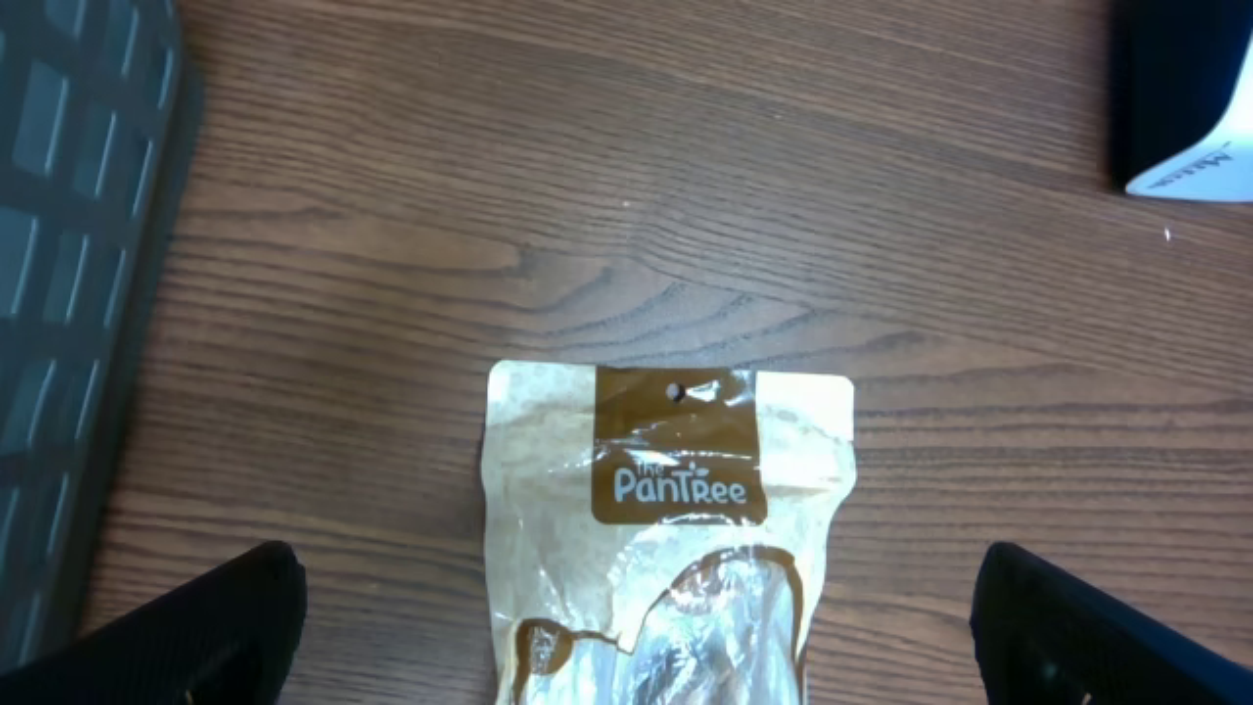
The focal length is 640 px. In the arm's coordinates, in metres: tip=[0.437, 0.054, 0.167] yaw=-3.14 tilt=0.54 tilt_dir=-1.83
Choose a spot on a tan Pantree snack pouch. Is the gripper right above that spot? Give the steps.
Tan Pantree snack pouch: at (668, 472)
Going straight down, the gripper lands at: (564, 466)
Error right in the image ~ 0.041 m
Error up in the image ~ -0.002 m
Image right, in the arm's axes = (cos(yaw), sin(yaw)) = (cos(-3.14), sin(-3.14)) = (-1.000, -0.002)
Image up, in the arm's axes = (-sin(yaw), cos(yaw)) = (0.002, -1.000)
Move = error right * image right + error up * image up = 0.041 * (-1.000, -0.002) + (-0.002) * (0.002, -1.000) = (-0.041, 0.002) m
Target = tip + move = (0.437, 0.054) + (-0.041, 0.002) = (0.396, 0.056) m
Length of the move = sqrt((-0.041)**2 + 0.002**2) = 0.041 m
Lined up (within 0.02 m)? 0.041 >= 0.02, so no
